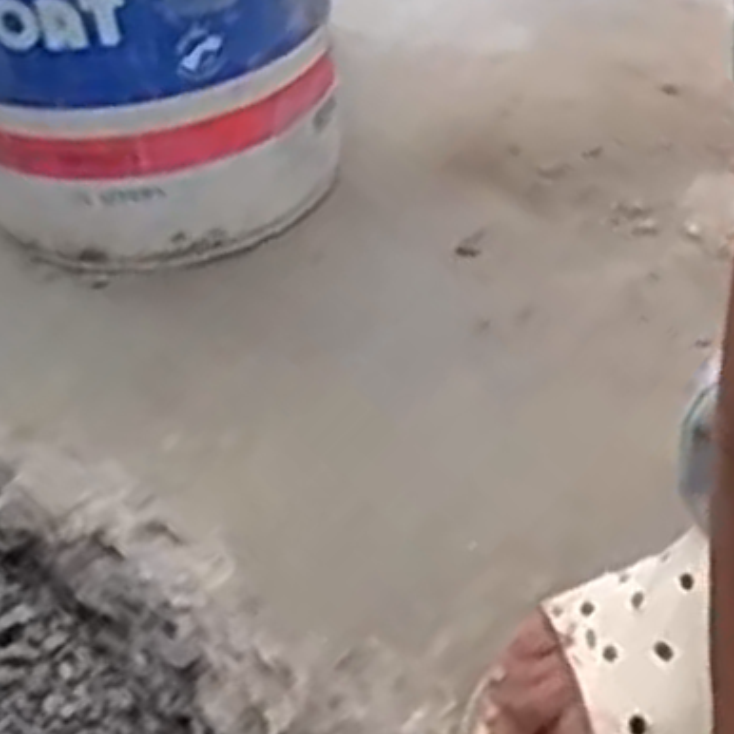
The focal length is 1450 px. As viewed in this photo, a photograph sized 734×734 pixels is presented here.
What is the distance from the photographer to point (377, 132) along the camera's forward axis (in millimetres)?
1089

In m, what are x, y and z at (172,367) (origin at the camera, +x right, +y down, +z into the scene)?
(-0.118, -0.001, 0.897)

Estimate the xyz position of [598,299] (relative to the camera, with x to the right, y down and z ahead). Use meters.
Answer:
(0.148, -0.043, 0.924)

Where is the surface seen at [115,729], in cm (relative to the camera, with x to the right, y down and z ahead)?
(-12.9, 18.5, 78.6)

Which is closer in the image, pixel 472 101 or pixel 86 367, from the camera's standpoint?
pixel 86 367

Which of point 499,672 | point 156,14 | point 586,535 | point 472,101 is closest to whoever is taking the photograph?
point 499,672

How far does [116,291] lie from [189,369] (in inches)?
4.38

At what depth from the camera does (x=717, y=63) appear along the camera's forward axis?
1154 mm

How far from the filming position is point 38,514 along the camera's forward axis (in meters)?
0.840

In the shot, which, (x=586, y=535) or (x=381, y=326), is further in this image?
(x=381, y=326)

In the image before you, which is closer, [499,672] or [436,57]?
[499,672]

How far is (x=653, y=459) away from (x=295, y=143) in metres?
0.359

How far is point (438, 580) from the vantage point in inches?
29.19

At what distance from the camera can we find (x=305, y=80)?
0.977 m

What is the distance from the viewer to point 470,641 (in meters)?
0.706

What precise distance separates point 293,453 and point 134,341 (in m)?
0.144

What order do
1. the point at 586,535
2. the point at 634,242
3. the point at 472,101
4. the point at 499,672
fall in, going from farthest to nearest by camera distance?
the point at 472,101
the point at 634,242
the point at 586,535
the point at 499,672

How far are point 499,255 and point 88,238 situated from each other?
0.918 ft

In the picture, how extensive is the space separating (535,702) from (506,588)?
99mm

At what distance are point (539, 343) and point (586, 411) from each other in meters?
0.078

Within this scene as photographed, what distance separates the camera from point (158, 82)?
90.7 cm

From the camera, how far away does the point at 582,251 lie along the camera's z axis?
0.972m

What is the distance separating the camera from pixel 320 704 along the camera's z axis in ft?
2.273
